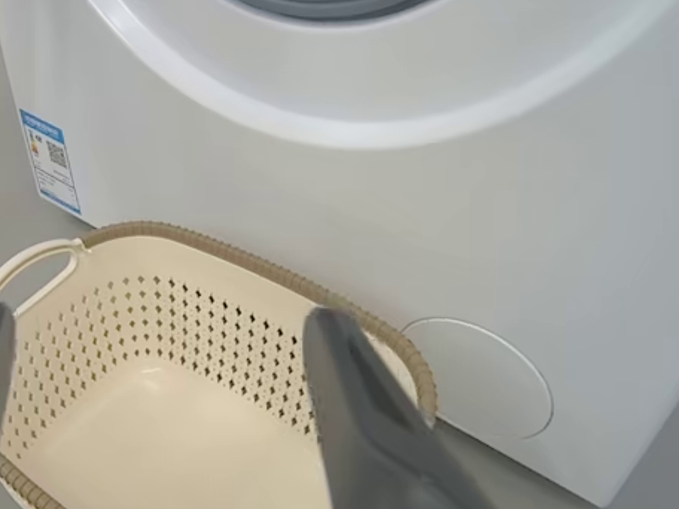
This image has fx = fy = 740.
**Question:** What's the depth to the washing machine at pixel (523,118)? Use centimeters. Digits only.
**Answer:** 39.2

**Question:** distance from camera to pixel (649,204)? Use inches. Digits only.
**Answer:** 15.2

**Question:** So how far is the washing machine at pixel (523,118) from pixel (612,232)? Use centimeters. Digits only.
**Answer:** 7.1

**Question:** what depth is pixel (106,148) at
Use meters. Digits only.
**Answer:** 0.596

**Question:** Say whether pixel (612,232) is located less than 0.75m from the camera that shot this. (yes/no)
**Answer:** Yes.

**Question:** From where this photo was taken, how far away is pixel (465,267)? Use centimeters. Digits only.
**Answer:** 46.8

